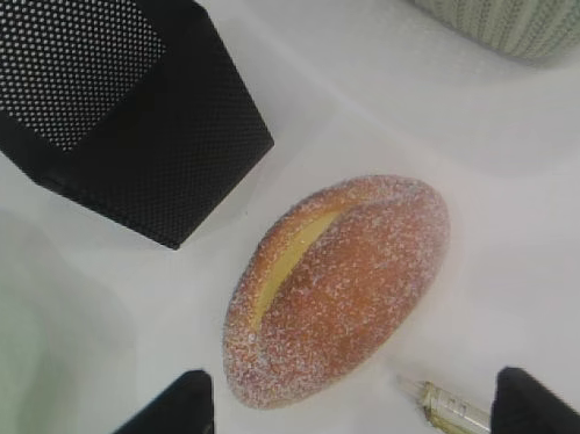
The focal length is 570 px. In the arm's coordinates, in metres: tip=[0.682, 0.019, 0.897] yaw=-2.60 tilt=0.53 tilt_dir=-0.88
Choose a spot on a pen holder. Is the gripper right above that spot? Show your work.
Pen holder: at (528, 29)
Spot straight below the gripper: (373, 379)
Offset right in the image ≈ 0.065 m
Offset up in the image ≈ 0.145 m
Image right, in the arm's axes = (cos(yaw), sin(yaw)) = (cos(-2.60), sin(-2.60)) = (-0.857, -0.516)
Image up, in the arm's axes = (-sin(yaw), cos(yaw)) = (0.516, -0.857)
Move = offset right × image right + offset up × image up = 0.065 × (-0.857, -0.516) + 0.145 × (0.516, -0.857) = (0.019, -0.158) m
New position = tip + move = (0.682, 0.019) + (0.019, -0.158) = (0.701, -0.139) m
Length of the move = √(0.019² + (-0.158)²) = 0.159 m
Lined up (within 0.02 m)? 0.159 ≥ 0.02, so no
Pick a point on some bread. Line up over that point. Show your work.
Bread: at (344, 266)
Spot straight below the gripper: (373, 379)
Offset right in the image ≈ -0.007 m
Offset up in the image ≈ 0.042 m
Image right, in the arm's axes = (cos(yaw), sin(yaw)) = (cos(-2.60), sin(-2.60)) = (-0.857, -0.516)
Image up, in the arm's axes = (-sin(yaw), cos(yaw)) = (0.516, -0.857)
Move = offset right × image right + offset up × image up = -0.007 × (-0.857, -0.516) + 0.042 × (0.516, -0.857) = (0.028, -0.032) m
New position = tip + move = (0.682, 0.019) + (0.028, -0.032) = (0.710, -0.013) m
Length of the move = √(0.028² + (-0.032)²) = 0.043 m
Lined up before moving (within 0.02 m)? 0.043 ≥ 0.02, so no
